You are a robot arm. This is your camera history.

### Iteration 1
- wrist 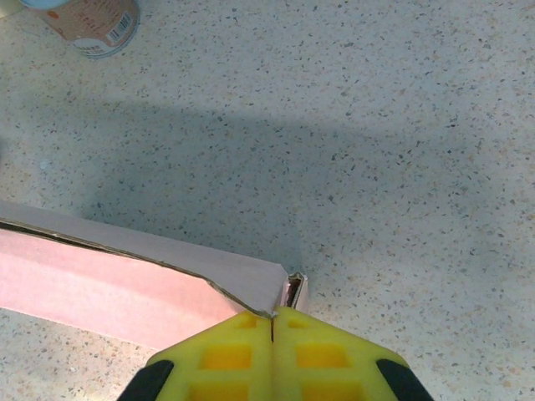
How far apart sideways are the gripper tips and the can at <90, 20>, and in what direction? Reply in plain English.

Measured left/right from the fingertips, the can at <90, 20> sits 5.9 in left.


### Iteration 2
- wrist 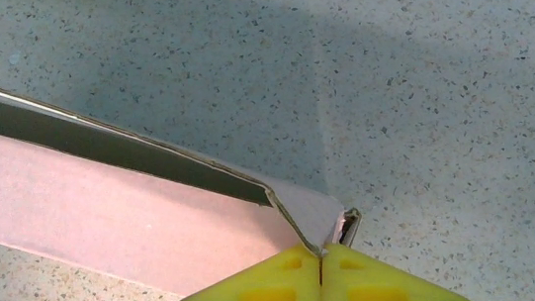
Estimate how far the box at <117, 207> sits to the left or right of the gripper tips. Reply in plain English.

The lateral move that lines the hand up with the box at <117, 207> is 2.1 in left.

